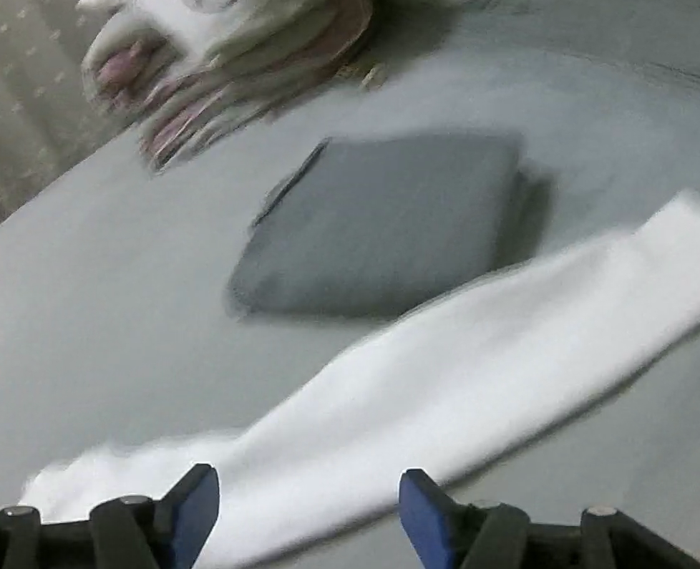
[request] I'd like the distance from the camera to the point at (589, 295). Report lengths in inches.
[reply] 11.3
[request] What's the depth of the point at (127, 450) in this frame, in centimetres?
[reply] 33.2
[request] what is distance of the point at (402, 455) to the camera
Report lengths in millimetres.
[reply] 250
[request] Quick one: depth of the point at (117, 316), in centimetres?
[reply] 48.8
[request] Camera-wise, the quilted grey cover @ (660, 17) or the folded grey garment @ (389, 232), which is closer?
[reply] folded grey garment
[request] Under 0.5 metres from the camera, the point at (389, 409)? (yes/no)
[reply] Yes.
